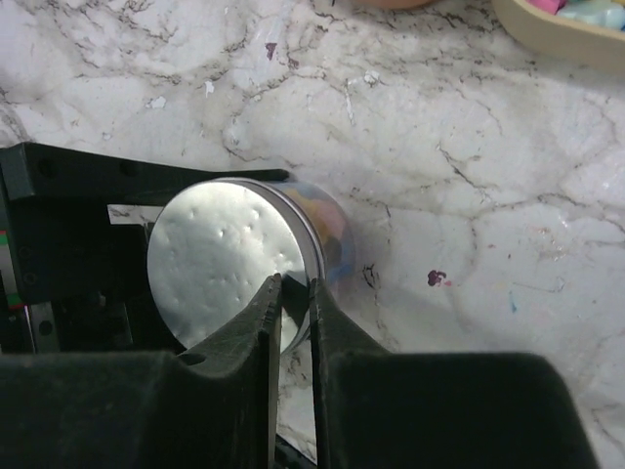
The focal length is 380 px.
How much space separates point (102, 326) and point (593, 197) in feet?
0.758

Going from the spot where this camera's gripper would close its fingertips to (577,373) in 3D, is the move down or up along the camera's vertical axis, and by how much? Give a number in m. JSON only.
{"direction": "down", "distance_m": 0.042}

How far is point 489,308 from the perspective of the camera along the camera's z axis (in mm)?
183

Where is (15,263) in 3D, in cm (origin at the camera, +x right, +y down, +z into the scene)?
(-11.2, 1.0, 14.0)

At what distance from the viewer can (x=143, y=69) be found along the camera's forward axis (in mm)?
251

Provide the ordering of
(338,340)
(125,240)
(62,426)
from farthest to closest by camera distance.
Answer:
(125,240) → (338,340) → (62,426)

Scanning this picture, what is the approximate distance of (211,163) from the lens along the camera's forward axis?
0.780 feet

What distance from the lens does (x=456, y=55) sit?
0.575ft

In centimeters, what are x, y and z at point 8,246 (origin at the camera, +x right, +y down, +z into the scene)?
(-11.5, 0.4, 14.1)

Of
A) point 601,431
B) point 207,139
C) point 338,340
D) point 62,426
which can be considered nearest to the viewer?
point 62,426

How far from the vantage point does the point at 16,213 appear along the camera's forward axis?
5.64 inches

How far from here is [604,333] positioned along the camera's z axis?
165 millimetres

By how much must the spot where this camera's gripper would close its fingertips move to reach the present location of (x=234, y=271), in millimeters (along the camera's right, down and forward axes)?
(-28, -5, 9)

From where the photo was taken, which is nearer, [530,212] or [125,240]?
[530,212]

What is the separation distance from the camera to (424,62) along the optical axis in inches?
7.14

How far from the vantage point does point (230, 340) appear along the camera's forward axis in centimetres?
8.6

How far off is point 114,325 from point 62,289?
0.042 meters

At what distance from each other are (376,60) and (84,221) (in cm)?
15.8

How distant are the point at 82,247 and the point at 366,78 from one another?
15.6cm

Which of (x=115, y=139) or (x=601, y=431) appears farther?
(x=115, y=139)

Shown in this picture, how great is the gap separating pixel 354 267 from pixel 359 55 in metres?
0.109

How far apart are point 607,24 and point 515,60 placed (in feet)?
0.117

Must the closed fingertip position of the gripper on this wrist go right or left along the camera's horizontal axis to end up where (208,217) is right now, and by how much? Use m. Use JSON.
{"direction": "left", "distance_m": 0.039}

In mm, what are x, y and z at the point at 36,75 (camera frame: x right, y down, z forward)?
(-217, -126, 295)

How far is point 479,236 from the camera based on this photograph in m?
0.181

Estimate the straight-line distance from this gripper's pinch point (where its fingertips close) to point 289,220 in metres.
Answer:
0.026

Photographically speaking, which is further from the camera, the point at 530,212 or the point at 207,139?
the point at 207,139
